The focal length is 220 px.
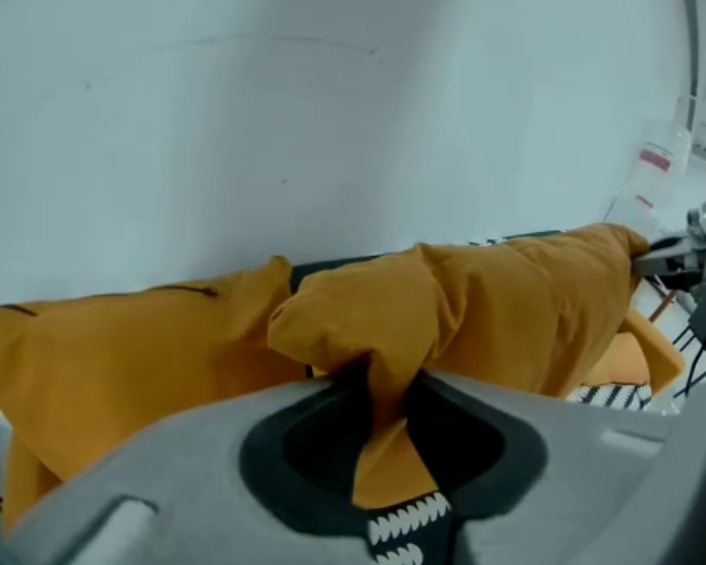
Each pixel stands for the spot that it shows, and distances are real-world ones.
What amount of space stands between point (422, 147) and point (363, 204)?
0.397ft

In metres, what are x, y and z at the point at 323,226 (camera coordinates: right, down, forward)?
(-0.043, -0.078, 0.315)

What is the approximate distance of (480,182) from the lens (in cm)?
34.9

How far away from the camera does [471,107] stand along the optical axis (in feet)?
0.822

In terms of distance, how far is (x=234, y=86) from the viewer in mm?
176

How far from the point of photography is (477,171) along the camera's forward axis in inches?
13.02

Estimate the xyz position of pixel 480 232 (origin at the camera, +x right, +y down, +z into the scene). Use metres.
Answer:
(0.277, -0.107, 0.432)

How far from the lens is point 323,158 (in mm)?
256

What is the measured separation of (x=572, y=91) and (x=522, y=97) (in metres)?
0.204

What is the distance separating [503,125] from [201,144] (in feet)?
1.475

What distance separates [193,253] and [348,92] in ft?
0.919

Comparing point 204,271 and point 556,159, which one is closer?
point 204,271

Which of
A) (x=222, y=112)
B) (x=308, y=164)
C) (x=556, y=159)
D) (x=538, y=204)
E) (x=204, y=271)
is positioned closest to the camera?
(x=222, y=112)

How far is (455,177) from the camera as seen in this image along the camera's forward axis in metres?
0.327

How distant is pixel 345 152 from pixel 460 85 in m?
0.196

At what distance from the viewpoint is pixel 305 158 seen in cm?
25.0

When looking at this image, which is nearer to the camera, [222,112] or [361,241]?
[222,112]

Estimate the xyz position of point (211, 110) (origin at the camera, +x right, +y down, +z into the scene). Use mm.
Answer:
(-157, -175, 185)

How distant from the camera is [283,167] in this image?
0.819ft

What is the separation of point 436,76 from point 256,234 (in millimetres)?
321

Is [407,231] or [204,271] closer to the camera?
[204,271]

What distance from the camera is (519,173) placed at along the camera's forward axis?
1.181ft

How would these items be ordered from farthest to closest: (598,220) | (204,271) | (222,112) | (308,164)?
(598,220), (204,271), (308,164), (222,112)
